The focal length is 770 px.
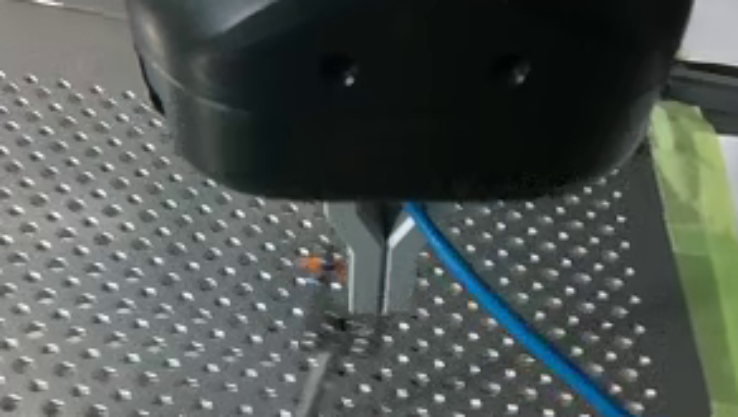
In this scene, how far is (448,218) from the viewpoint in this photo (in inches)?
18.61

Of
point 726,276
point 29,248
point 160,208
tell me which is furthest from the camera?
point 726,276

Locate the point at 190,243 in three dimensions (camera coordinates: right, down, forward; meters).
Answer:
(-0.100, 0.020, 0.426)

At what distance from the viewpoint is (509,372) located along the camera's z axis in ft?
1.378

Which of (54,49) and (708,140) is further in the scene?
(708,140)

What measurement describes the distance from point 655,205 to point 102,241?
348 millimetres

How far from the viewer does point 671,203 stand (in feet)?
1.698

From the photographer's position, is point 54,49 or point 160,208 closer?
point 160,208

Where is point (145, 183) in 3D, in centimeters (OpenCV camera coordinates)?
(-13.1, -1.5, 44.4)

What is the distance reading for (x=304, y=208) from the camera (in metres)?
0.457

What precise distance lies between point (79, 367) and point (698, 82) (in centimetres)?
49.0

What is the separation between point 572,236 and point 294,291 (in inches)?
7.12

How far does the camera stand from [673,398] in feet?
1.412

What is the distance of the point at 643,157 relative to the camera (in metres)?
0.537

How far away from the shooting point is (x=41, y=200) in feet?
1.401

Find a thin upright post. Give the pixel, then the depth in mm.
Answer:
(312,390), 326 mm

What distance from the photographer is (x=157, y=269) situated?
413mm

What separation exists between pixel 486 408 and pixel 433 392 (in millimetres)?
29
